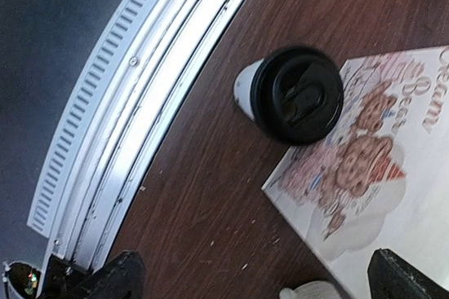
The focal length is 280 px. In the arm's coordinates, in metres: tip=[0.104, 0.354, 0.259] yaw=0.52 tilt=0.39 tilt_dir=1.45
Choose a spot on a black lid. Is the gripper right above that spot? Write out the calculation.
Black lid: at (298, 94)
Going straight down, the gripper lands at: (206, 149)
Error right in the picture ≈ 0.065 m
Error up in the picture ≈ 0.064 m
Picture right, in the arm's axes = (cos(yaw), sin(yaw)) = (cos(0.52), sin(0.52)) = (0.868, 0.497)
Picture up, in the arm's axes = (-sin(yaw), cos(yaw)) = (-0.497, 0.868)
Move = error right × picture right + error up × picture up = 0.065 × (0.868, 0.497) + 0.064 × (-0.497, 0.868) = (0.025, 0.088) m
Target = tip + move = (0.104, 0.354) + (0.025, 0.088) = (0.129, 0.442) m
Length of the move = √(0.025² + 0.088²) = 0.091 m
Lined up (within 0.02 m)? 0.091 ≥ 0.02, so no
